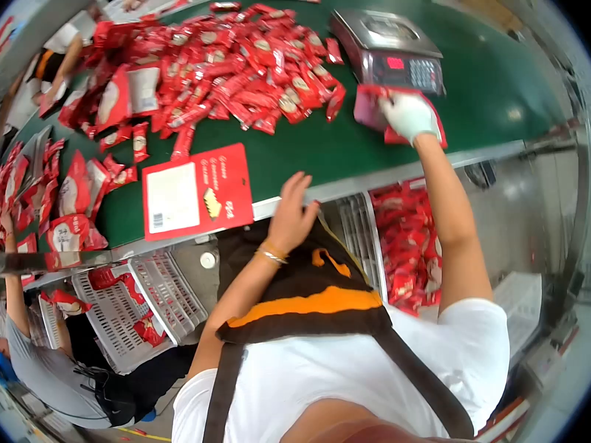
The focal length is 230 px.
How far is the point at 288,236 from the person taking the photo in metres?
0.42

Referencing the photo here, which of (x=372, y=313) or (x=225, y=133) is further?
(x=225, y=133)

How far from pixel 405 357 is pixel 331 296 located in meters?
0.13

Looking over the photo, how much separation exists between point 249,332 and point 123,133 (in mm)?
659

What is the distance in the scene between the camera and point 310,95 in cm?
49.3

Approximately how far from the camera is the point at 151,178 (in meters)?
0.51

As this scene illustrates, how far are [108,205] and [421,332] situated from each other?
2.580 feet

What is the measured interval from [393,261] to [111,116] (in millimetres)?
1020

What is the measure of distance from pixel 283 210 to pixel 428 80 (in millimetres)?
627

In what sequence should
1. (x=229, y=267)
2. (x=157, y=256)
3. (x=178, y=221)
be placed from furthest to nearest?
(x=157, y=256) → (x=229, y=267) → (x=178, y=221)

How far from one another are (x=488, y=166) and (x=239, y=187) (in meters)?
1.10

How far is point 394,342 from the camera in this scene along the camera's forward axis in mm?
203

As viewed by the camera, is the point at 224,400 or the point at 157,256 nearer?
the point at 224,400

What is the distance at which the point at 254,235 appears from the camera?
0.60 meters

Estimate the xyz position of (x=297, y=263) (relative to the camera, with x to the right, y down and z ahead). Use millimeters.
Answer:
(5, 97, 519)

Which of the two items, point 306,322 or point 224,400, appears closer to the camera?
point 224,400

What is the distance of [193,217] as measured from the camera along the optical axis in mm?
509

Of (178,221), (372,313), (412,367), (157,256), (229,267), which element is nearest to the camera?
(412,367)

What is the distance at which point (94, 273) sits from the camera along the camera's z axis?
0.85 meters

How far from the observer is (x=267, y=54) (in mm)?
427

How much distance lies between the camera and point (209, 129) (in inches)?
21.28

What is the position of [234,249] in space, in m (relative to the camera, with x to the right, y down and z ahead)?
(-0.165, 0.077, 0.603)

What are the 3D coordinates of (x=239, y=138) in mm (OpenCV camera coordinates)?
(-141, -215, 543)
